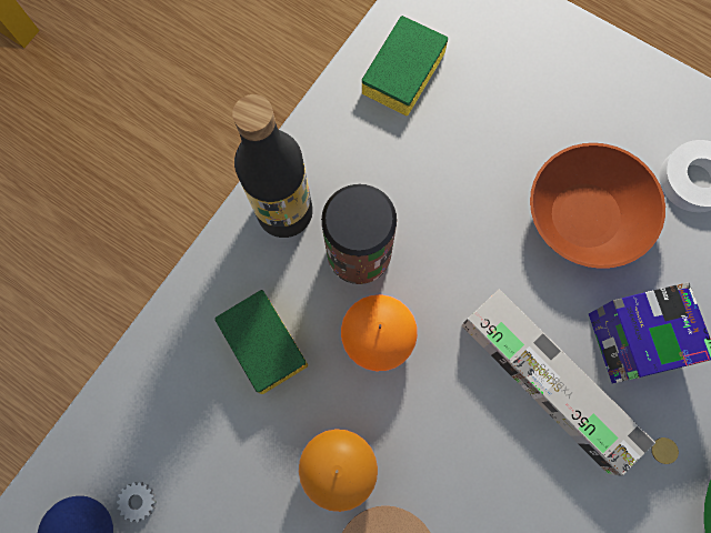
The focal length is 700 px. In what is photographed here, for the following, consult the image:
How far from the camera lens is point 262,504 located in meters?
0.673

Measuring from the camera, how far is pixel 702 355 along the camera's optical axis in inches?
24.94

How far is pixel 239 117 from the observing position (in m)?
0.518

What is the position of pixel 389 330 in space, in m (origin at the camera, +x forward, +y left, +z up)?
(0.646, -0.030, -0.058)

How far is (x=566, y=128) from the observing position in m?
0.764

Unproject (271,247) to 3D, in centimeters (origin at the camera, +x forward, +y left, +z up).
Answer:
(73.4, 8.8, 2.0)

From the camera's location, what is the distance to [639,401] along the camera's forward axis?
2.281ft

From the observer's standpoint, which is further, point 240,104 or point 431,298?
point 431,298

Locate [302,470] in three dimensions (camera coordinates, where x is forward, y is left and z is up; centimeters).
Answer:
(63.1, 4.8, -18.3)

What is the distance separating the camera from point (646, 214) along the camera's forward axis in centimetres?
71.7

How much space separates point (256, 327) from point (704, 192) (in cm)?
46.6

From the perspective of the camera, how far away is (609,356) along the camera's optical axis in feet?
2.257

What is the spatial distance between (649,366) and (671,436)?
102 millimetres

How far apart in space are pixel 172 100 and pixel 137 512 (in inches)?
44.82

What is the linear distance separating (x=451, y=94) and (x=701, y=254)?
302 mm

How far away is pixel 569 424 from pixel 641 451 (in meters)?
0.064

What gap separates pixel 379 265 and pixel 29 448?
1083 mm

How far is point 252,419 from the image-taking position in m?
0.692

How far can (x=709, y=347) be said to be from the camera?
63.5 cm
